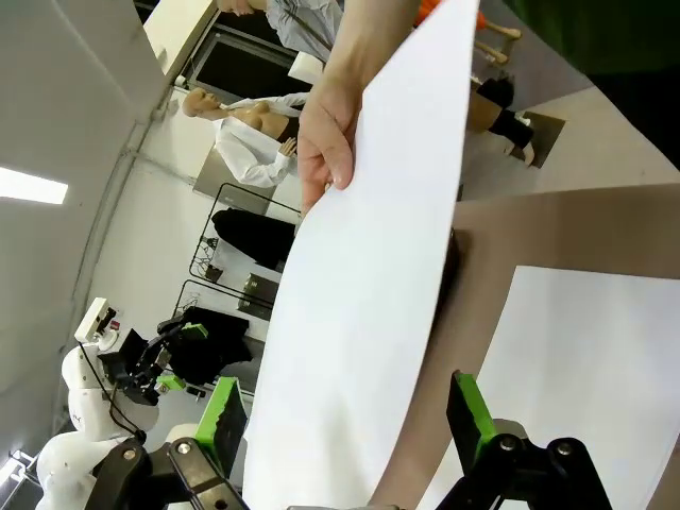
Question: Camera distance of the spot at pixel <119, 299>? Tell me briefly.
Answer: Roughly 389 centimetres.

Question: From where this photo was taken, how far away is the spot at pixel <133, 169>? Tell me briefly.
Answer: The depth is 382 centimetres.

Question: Which is more close to camera, the spot at pixel <656, 150> or the spot at pixel <79, 244>? Tell me briefly.
Answer: The spot at pixel <656, 150> sits closer.

Question: What is the distance between the spot at pixel <119, 299> and the spot at pixel <133, 169>, measured point to point? Tell me briefly.
Answer: It's about 149 centimetres.

Question: Looking at this photo, what's the depth of the spot at pixel <478, 145>? Tell me briefly.
Answer: It's about 227 centimetres away.

Question: How far is the spot at pixel <656, 150> from the spot at pixel <79, 244>? Tell me briefly.
Answer: Approximately 441 centimetres.

Question: Could you check if the spot at pixel <154, 300> is closer to the camera than 300 centimetres? Answer yes or no.
Answer: No.

Question: what is distance of the spot at pixel <153, 221> to the camera
Tell me briefly.
Answer: The camera is 393 centimetres from the spot at pixel <153, 221>.

